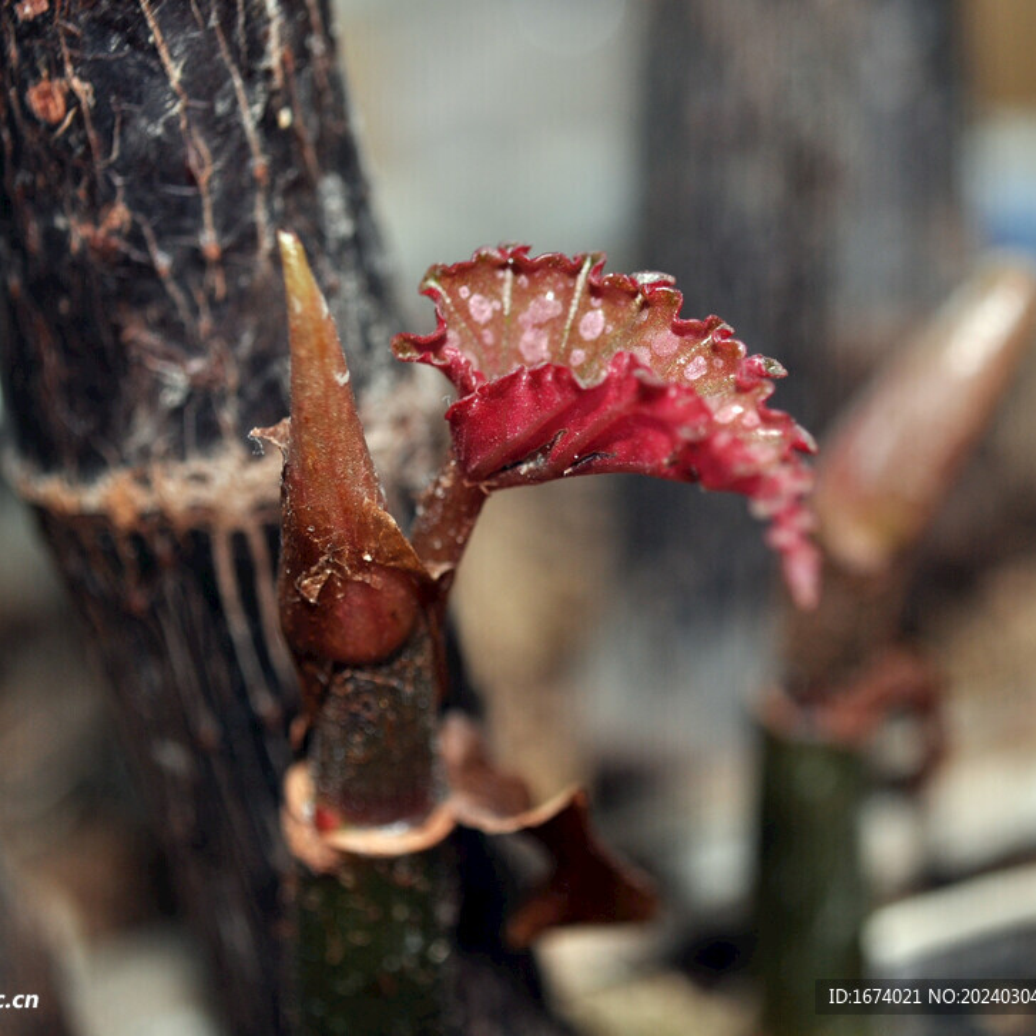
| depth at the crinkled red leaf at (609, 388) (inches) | 3.1 |
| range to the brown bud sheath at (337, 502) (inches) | 3.3 |
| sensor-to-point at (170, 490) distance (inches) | 4.1 |
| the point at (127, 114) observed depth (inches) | 3.8 |
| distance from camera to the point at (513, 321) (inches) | 3.4 |
